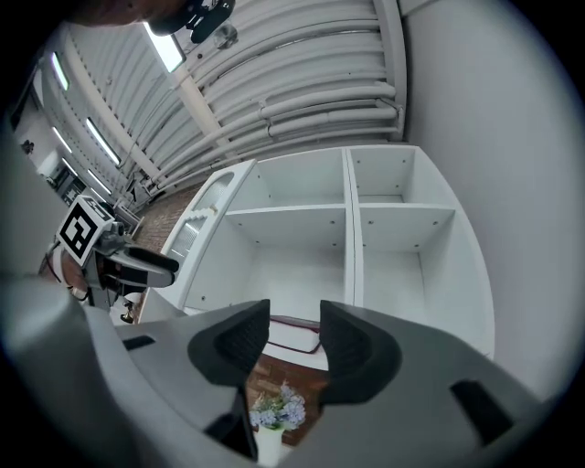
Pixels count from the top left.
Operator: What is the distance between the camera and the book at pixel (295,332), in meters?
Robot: approx. 0.223 m
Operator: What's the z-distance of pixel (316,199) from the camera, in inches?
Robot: approx. 27.1 in
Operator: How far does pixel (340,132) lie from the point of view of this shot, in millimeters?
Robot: approx. 910 mm
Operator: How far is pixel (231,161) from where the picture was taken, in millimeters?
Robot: approx. 1313 mm
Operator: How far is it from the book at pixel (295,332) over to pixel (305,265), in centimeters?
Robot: approx. 30.7 cm
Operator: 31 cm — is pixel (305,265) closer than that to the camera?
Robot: no
